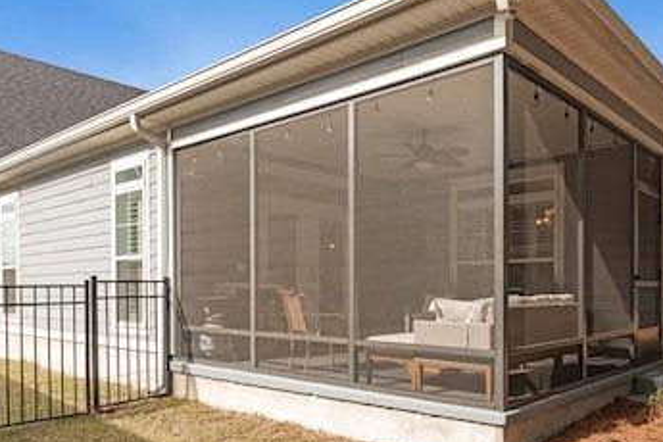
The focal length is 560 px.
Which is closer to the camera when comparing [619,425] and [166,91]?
[619,425]

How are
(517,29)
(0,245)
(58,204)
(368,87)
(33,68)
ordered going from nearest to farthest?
(517,29) < (368,87) < (58,204) < (0,245) < (33,68)

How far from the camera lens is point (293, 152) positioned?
5.90 metres

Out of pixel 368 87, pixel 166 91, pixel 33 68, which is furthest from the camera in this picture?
pixel 33 68

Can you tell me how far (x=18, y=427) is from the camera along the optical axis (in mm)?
5701

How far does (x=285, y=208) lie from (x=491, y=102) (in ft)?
9.74

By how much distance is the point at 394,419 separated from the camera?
4164 mm

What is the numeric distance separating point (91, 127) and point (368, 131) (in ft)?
14.1

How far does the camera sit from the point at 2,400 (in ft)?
23.3

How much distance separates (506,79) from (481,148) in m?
0.59

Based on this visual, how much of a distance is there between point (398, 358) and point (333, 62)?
2531mm

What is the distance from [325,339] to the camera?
4.81 metres

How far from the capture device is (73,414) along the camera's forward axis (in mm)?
6088

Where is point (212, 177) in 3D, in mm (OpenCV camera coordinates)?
(-1225, -436, 6579)

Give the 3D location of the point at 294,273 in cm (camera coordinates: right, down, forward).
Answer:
(-31, 52, 548)

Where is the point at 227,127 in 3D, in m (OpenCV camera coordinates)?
(-0.99, -0.92, 6.23)

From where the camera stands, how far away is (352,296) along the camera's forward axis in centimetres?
458

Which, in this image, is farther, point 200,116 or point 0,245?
point 0,245

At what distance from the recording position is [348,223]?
471 centimetres

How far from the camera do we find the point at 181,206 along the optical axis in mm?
6864

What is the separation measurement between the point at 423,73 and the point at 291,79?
154 centimetres

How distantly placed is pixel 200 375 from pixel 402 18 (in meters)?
4.15

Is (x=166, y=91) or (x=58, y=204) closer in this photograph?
(x=166, y=91)
